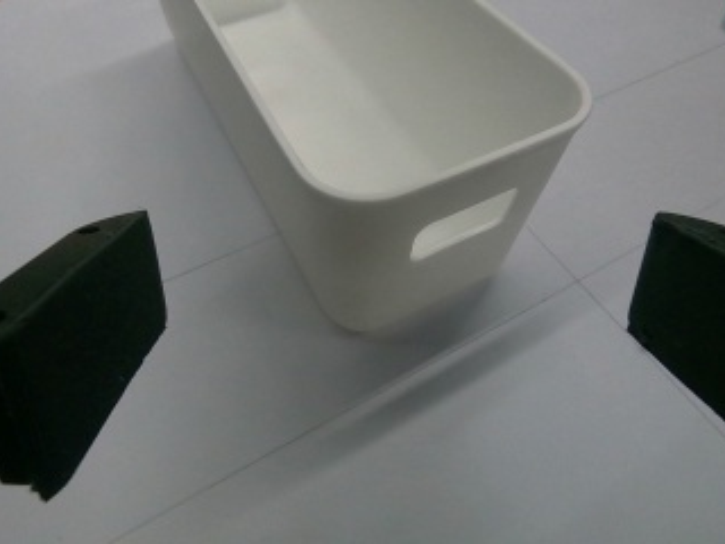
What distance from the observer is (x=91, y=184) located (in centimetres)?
25.8

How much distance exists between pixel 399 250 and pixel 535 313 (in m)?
0.09

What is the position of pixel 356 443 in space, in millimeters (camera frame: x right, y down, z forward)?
(-2, 65, 186)

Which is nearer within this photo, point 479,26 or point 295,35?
point 479,26

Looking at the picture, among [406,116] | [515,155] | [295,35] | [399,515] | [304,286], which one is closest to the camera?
[515,155]

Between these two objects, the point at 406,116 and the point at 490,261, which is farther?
the point at 406,116

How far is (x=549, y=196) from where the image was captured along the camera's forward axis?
0.834ft

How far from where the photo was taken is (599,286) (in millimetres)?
224

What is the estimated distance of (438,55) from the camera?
217mm

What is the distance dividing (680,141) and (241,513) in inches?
11.54

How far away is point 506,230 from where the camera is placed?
7.36 inches

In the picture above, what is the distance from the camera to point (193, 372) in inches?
7.94

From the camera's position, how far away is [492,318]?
0.21 m

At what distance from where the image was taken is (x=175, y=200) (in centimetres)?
25.2

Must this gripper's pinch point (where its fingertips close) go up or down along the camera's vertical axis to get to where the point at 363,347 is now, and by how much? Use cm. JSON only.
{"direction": "down", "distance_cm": 3.7}

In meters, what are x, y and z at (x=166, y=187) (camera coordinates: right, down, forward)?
(-0.103, -0.044, 0.257)

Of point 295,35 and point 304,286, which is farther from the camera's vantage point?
point 295,35

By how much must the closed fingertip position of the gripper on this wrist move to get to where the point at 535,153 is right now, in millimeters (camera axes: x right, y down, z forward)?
(46, -30, 37)

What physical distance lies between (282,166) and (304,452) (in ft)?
0.35

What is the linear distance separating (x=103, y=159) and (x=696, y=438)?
309mm

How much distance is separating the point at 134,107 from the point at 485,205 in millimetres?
214

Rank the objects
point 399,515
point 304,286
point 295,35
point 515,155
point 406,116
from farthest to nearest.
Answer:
point 295,35 → point 406,116 → point 304,286 → point 399,515 → point 515,155

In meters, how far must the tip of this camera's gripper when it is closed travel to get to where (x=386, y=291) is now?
0.07

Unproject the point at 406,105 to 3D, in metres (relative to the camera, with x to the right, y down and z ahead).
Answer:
(0.023, -0.088, 0.260)

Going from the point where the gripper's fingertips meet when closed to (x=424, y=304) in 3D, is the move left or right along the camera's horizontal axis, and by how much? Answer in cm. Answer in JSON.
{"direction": "right", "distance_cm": 2.1}

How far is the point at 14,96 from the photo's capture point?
297 mm

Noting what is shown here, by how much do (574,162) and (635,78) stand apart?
9.3cm
